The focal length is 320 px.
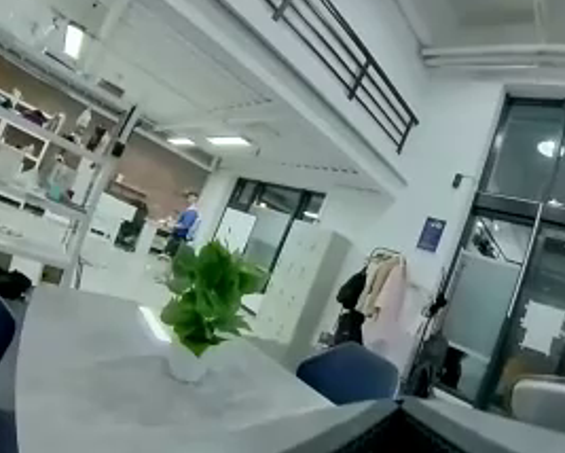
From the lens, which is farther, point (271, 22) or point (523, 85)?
point (523, 85)

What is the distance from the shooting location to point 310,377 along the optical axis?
1172 millimetres

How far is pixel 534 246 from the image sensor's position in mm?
2999

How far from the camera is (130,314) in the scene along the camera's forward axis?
38.09 inches

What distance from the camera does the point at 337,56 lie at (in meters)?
3.47

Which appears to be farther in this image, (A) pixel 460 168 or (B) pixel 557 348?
(A) pixel 460 168

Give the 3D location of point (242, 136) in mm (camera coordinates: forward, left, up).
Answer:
(4924, 630, 1337)

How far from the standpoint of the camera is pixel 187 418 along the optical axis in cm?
55.2

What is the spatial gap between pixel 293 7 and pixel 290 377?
334.4 cm

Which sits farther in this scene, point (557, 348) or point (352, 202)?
point (352, 202)

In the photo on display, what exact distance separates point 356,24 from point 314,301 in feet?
12.30

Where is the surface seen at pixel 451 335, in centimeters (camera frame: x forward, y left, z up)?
(341.0, -202.4, -137.6)

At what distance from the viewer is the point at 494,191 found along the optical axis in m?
3.64

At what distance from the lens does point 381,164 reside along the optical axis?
4.05 metres

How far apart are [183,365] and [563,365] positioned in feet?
12.38

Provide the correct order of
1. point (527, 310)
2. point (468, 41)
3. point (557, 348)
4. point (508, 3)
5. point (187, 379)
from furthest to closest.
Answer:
point (468, 41) > point (508, 3) > point (527, 310) > point (557, 348) > point (187, 379)

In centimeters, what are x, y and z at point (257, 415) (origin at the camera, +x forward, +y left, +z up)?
(62.7, 7.3, -38.9)

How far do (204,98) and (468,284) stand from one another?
13.852ft

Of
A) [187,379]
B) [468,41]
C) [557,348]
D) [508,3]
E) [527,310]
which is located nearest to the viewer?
[187,379]

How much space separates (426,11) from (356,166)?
279.4 centimetres

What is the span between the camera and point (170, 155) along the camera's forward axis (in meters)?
7.20

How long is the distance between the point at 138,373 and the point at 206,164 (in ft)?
23.20

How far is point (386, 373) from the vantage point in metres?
1.03
